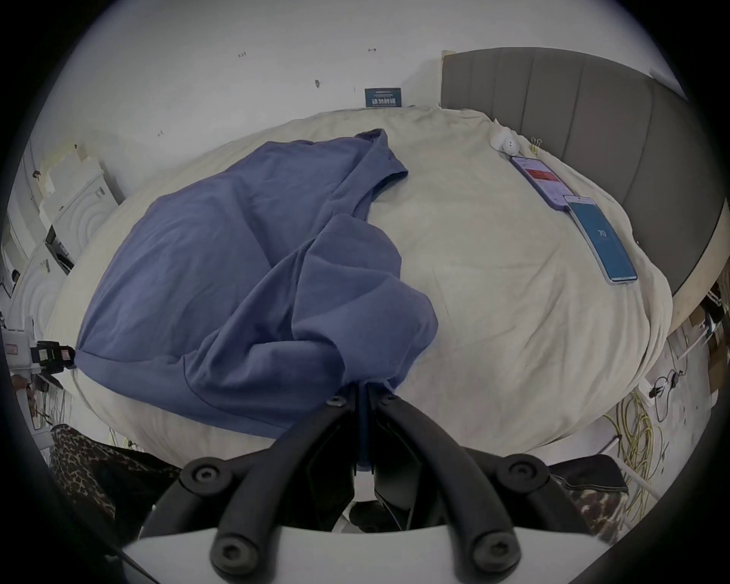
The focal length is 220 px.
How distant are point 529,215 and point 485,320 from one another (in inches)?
6.74

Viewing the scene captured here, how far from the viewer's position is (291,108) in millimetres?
760

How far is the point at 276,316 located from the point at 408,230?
0.447 ft

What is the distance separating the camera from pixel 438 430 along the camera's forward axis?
6.2 centimetres

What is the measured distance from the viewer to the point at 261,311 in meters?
0.148

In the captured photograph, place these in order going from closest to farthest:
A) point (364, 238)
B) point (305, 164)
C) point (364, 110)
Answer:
1. point (364, 238)
2. point (305, 164)
3. point (364, 110)

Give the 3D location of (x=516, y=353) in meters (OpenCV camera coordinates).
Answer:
(0.103, 0.042, 0.121)

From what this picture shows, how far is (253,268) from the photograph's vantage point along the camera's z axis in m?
0.179

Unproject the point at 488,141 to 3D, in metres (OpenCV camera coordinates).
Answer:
(0.265, -0.325, 0.340)

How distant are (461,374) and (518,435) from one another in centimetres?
6.2

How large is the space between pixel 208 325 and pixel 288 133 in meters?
0.628

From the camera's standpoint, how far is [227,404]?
11.9 centimetres

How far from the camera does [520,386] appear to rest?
0.110 meters

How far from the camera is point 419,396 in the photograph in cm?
11.9

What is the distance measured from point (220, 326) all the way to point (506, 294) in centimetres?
22.9

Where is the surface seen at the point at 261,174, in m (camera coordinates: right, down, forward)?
(-0.159, -0.181, 0.274)

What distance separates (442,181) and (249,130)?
3.695 ft

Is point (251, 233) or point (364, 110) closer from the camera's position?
point (251, 233)

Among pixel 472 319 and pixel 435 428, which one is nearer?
pixel 435 428

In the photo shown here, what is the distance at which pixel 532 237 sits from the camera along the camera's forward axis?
17.8 centimetres

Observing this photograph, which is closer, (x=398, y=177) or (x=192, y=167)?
(x=398, y=177)

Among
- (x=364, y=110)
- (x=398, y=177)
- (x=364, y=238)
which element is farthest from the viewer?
(x=364, y=110)

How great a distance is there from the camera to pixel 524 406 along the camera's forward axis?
0.104 m
